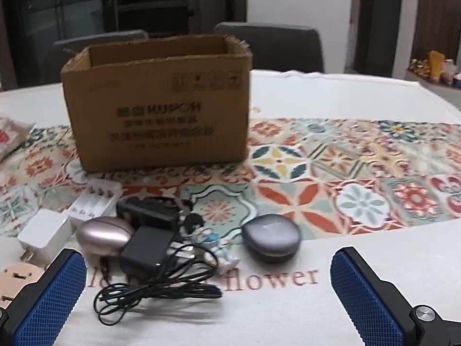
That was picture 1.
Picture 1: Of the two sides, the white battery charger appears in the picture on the left.
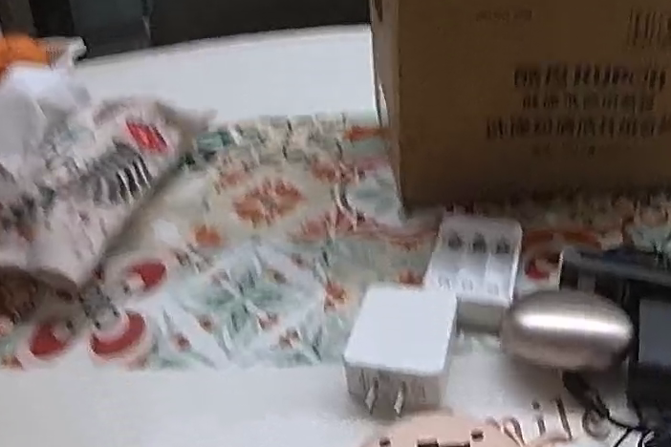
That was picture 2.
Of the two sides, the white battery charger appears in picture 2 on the right.
